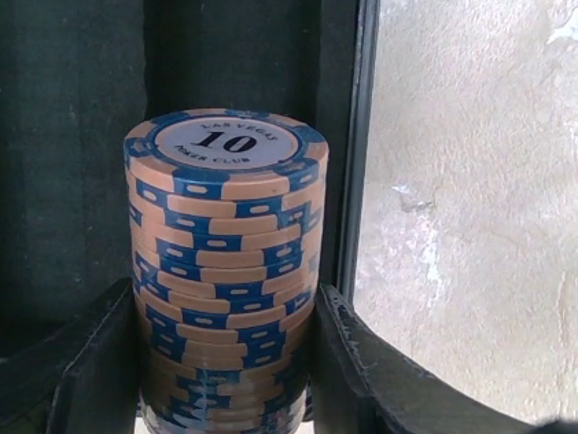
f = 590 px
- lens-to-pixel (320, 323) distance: 115 millimeters
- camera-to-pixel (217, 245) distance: 104 millimeters
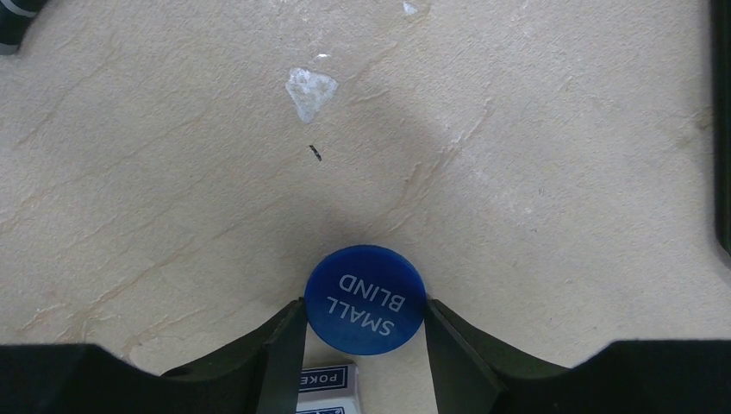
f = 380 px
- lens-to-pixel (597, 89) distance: 127 millimeters
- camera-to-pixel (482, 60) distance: 125 millimeters
